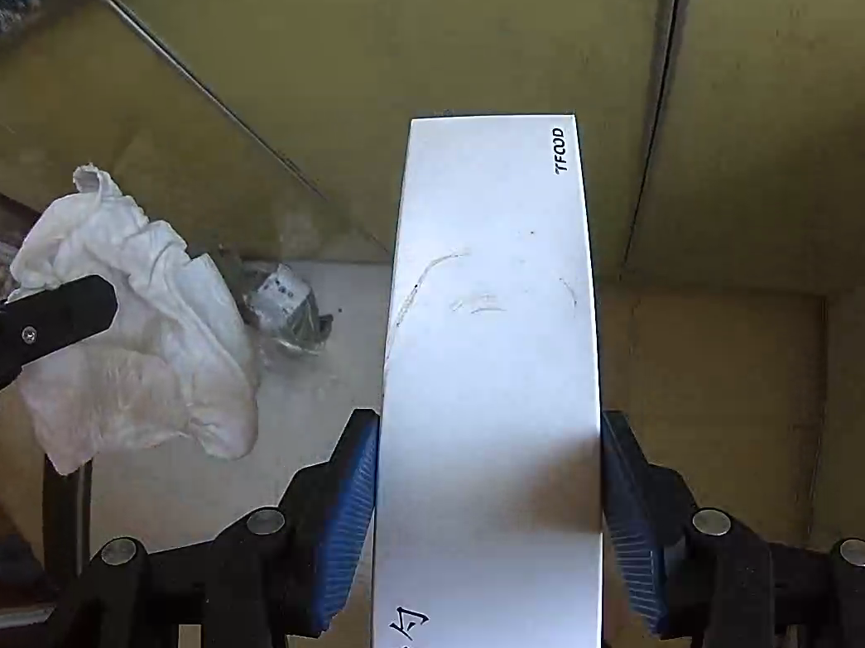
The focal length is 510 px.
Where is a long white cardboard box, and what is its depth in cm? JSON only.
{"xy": [489, 508], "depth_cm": 9.9}
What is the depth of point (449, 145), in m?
0.134
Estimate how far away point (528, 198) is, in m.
0.129
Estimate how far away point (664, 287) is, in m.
0.665
